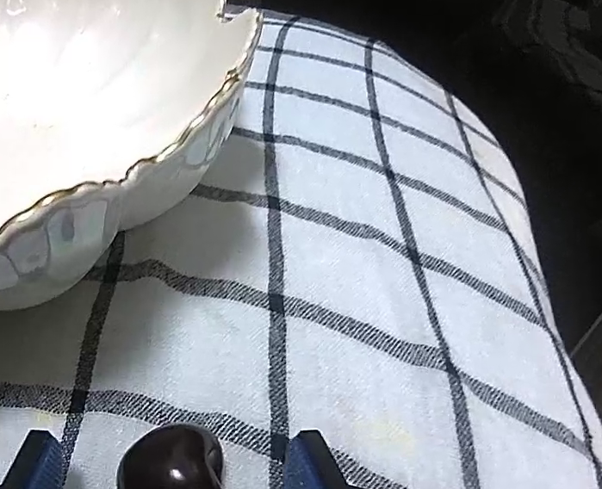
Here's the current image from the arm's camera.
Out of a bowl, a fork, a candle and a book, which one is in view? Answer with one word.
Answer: Bowl
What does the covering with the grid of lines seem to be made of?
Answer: It seems to be made of woven fabric.
Determine whether pixel column 231, row 186 is located at a distance greater than 10 centimetres from the camera.
Answer: yes
pixel column 394, row 64 further than 50 centimetres from cam
Answer: no
Give the depth of pixel column 240, row 31 relative to the camera. Reply in plain English.
Answer: From the lens, pixel column 240, row 31 is about 18.9 centimetres away.
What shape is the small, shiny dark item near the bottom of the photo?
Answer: Roughly round
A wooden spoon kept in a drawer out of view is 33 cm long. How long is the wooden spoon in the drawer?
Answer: 33 cm
Which is closer to the camera if you compare pixel column 344, row 300 and the dark cherry @ column 172, row 482? Reply in plain English.
Answer: Of pixel column 344, row 300 and the dark cherry @ column 172, row 482, the shallower in depth is the dark cherry @ column 172, row 482.
